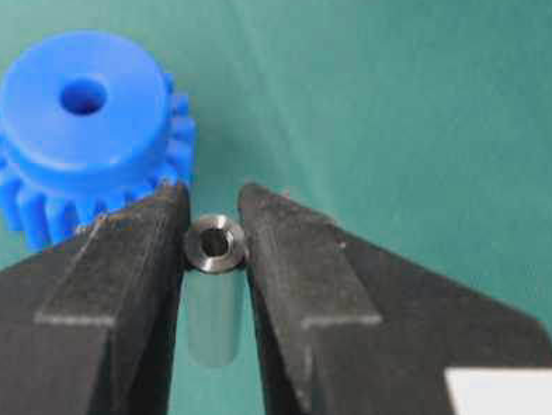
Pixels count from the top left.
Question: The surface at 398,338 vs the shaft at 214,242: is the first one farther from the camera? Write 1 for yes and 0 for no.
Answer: 0

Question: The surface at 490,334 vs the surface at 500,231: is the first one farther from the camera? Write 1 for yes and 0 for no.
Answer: 0

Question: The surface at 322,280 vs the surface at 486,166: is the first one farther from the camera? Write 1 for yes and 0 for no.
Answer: 0

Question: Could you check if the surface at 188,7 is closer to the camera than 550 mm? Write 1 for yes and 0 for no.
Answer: 1

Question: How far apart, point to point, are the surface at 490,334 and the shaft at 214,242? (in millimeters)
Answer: 77 mm.

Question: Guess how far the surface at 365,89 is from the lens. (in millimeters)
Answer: 327 mm.

